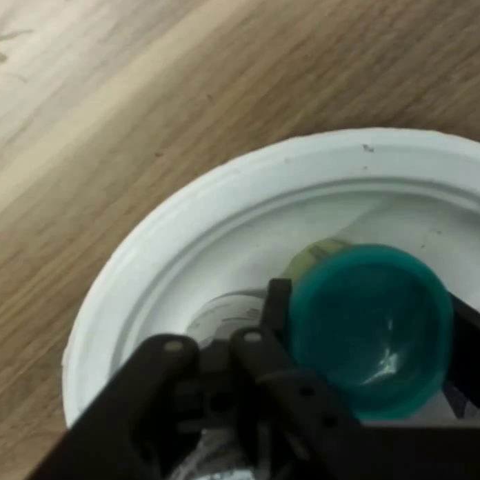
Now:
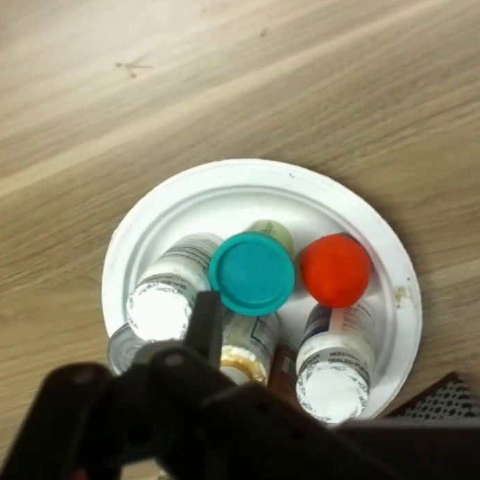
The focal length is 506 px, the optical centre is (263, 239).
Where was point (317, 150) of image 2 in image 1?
[384, 93]
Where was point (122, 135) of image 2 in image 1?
[20, 176]
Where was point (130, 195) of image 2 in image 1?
[71, 277]
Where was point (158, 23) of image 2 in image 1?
out of view
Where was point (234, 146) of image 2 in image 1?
[234, 131]
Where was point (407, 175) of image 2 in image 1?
out of view
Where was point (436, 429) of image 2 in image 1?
on the gripper
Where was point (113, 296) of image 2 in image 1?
hidden
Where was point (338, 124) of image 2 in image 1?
[411, 33]
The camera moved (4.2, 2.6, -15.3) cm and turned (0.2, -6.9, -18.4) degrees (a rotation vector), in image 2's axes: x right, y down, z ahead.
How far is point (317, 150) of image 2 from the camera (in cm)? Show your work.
In image 1: (384, 93)
Lens distortion: small
Without the rotation = (384, 93) rotated by (-0.2, 6.9, 18.4) degrees = (492, 146)
Disparity in x = 492 - 317 = 175 px
Pixels from centre = 492 - 263 = 229 px
Depth = (focal length * move right - pixels from centre * move ahead) / disparity = (506 * 4.2 - 229 * (-15.3)) / 175 = (2125.2 - (-3503.7)) / 175 = 5628.9 / 175 = 32.2 cm
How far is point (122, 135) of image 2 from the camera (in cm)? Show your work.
In image 1: (20, 176)
Lens distortion: small
Without the rotation = (20, 176) rotated by (-0.2, 6.9, 18.4) degrees = (120, 120)
Disparity in y = 120 - 135 = -15 px
Pixels from centre = 120 - 239 = -119 px
Depth = (focal length * move down - pixels from centre * move ahead) / disparity = (506 * 2.6 - (-119) * (-15.3)) / (-15) = (1315.6 - 1820.7) / (-15) = -505.1 / (-15) = 33.7 cm
